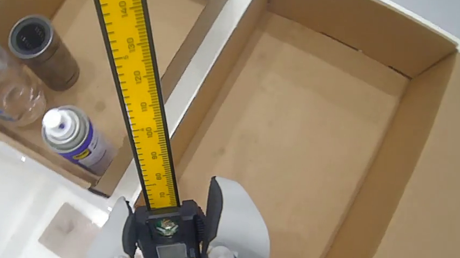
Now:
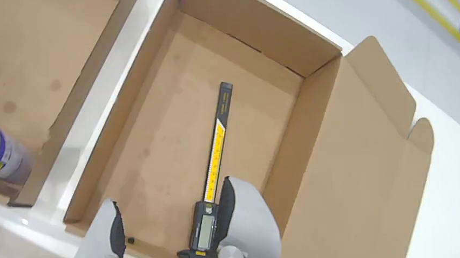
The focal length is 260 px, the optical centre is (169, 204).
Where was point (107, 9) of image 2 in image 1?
[194, 14]
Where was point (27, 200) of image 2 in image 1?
[105, 189]
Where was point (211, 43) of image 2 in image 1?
[301, 42]
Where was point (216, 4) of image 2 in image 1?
[308, 2]
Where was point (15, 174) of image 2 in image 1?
[97, 164]
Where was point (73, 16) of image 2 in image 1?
[163, 23]
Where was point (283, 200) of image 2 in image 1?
[379, 213]
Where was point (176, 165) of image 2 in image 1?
[252, 167]
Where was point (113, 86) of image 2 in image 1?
[195, 87]
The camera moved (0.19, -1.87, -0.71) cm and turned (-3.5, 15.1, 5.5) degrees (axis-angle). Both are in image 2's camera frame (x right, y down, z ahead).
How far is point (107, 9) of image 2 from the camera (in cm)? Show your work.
Match in image 1: (194, 14)
Lens distortion: too large to triangulate
Depth by eye: about 31.3 cm
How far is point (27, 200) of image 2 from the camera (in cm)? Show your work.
Match in image 1: (105, 189)
Lens distortion: small
With the camera's turn undone = (105, 189) rotated by (3.5, -15.1, -5.5) degrees = (23, 181)
Disparity in y = 181 - 200 = -19 px
Pixels from centre = 181 - 204 = -23 px
Depth = (focal length * move down - pixels from centre * move ahead) / disparity = (260 * (-1.87) - (-23) * (-0.71)) / (-19) = (-486.2 - 16.33) / (-19) = -502.53 / (-19) = 26.4 cm
